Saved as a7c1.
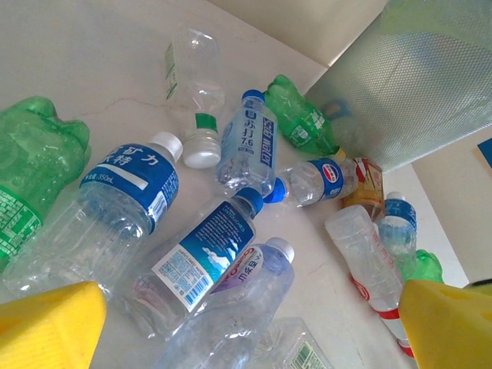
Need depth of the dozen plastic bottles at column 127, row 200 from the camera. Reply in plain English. The dozen plastic bottles at column 127, row 200 appear at a camera distance of 20.6 centimetres.
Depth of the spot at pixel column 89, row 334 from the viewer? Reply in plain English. Measured from the camera, the spot at pixel column 89, row 334 is 8.7 centimetres away.
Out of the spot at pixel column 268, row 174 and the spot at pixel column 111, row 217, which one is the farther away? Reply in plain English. Of the spot at pixel column 268, row 174 and the spot at pixel column 111, row 217, the one with the larger depth is the spot at pixel column 268, row 174.
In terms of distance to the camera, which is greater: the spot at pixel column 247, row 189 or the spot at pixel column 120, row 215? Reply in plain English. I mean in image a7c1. Depth comparison of the spot at pixel column 247, row 189 and the spot at pixel column 120, row 215: the farther is the spot at pixel column 247, row 189.
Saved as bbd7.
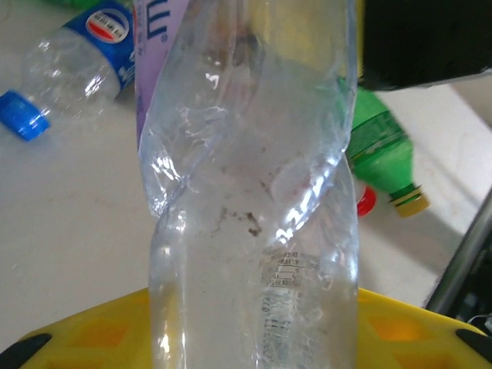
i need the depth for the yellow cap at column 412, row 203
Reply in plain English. Along the camera's viewing axis, the yellow cap at column 412, row 203 is 28.8 centimetres out.
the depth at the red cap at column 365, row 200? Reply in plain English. The red cap at column 365, row 200 is at a depth of 28.1 centimetres.
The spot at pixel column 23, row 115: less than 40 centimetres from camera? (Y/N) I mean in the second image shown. Y
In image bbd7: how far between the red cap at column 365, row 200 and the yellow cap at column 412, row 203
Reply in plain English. The 3D distance between the red cap at column 365, row 200 and the yellow cap at column 412, row 203 comes to 4.7 centimetres.
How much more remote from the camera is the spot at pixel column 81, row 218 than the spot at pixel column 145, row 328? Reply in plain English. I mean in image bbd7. The front-to-back separation from the spot at pixel column 145, row 328 back to the spot at pixel column 81, row 218 is 14.4 centimetres.
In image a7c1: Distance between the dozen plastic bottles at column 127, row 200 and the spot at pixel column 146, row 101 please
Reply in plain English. The direct distance between the dozen plastic bottles at column 127, row 200 and the spot at pixel column 146, row 101 works out to 17.1 centimetres.
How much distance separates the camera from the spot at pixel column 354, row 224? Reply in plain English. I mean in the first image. The z-distance from the camera to the spot at pixel column 354, row 224 is 36.6 centimetres.
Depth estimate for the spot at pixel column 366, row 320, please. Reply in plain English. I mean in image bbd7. The camera depth at the spot at pixel column 366, row 320 is 6.8 centimetres.
